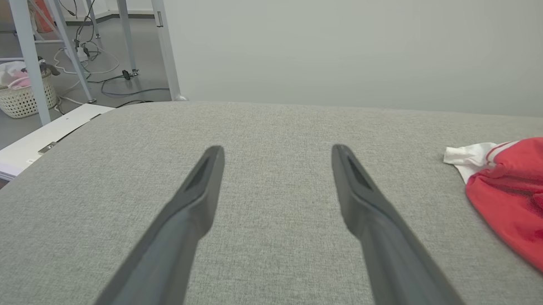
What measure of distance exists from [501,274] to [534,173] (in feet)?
0.319

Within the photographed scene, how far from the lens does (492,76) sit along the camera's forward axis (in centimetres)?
58.0

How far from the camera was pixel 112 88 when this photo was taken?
1.361m

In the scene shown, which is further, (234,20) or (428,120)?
(234,20)

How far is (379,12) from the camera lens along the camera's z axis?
21.05 inches

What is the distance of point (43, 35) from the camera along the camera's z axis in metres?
2.144

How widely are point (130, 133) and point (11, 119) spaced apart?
120.4 cm

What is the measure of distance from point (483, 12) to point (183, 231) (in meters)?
0.685

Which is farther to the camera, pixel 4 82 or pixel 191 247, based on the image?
pixel 4 82

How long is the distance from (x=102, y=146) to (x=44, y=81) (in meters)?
1.085

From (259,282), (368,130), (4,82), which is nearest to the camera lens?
(259,282)

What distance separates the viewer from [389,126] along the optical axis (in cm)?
37.2

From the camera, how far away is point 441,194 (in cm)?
26.3

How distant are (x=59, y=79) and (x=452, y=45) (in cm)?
177.2

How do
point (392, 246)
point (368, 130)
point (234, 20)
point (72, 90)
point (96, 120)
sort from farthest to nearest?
point (72, 90), point (234, 20), point (96, 120), point (368, 130), point (392, 246)

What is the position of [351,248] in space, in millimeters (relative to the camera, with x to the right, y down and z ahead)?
(63, 75, 219)

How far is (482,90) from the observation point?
600 mm

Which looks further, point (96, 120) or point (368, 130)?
point (96, 120)

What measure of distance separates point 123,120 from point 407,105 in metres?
0.601

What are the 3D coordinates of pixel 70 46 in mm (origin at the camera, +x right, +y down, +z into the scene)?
(-853, -448, 1087)

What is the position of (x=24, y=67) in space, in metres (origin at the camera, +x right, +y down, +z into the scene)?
(-1.111, -0.382, 1.140)

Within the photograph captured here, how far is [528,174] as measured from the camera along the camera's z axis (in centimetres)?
23.4

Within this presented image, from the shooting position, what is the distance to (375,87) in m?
0.630
